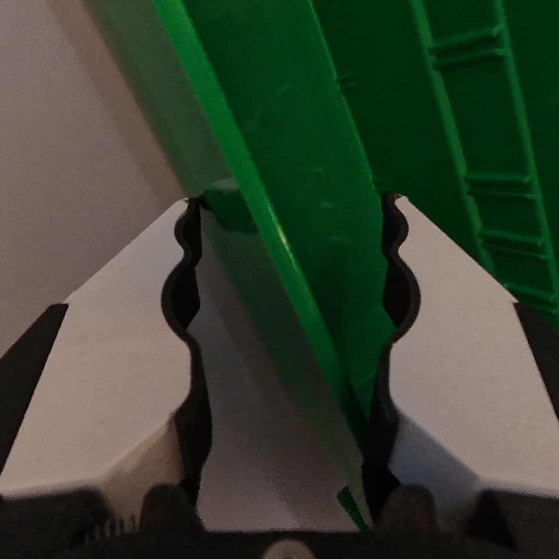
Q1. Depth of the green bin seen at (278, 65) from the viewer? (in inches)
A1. ~6.8 in

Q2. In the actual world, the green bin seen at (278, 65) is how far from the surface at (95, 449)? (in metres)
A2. ~0.151 m

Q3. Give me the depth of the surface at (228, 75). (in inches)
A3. ~6.5 in

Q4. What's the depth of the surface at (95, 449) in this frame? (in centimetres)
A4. ~6.8 cm

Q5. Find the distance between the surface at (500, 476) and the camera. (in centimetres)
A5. ~6.3 cm

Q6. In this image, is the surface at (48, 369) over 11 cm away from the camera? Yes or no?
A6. no

